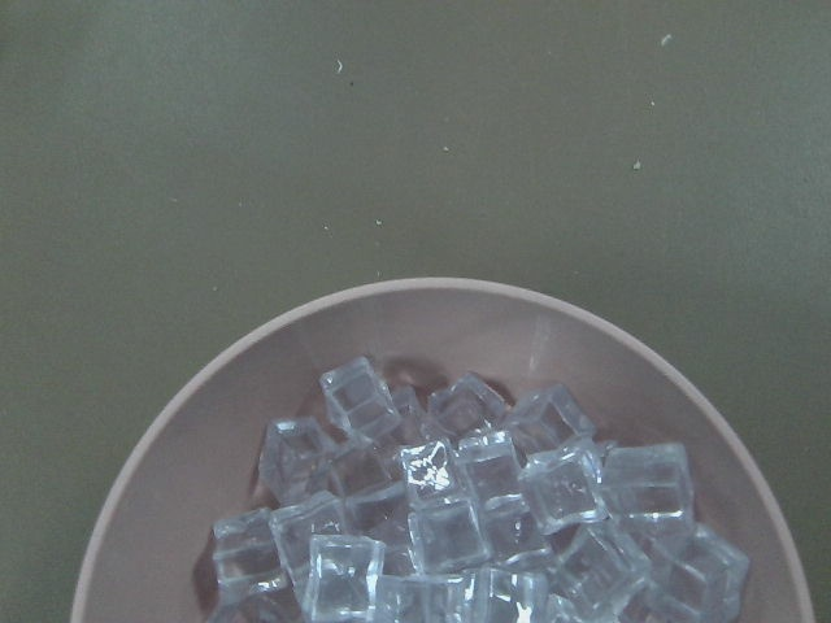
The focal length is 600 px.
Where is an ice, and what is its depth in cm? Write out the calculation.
Position in the image: (344, 570)
Endpoints: (309, 575), (375, 585)
Apparent size = sqrt((375 - 309)**2 + (585 - 575)**2) = 67 px
Actual size ~ 2.2 cm
Distance from the camera = focal length * actual size / apparent size = 600 * 2.2 / 67 = 19.7 cm
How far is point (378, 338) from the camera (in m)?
0.211
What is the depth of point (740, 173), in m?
0.291
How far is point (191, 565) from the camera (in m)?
0.206
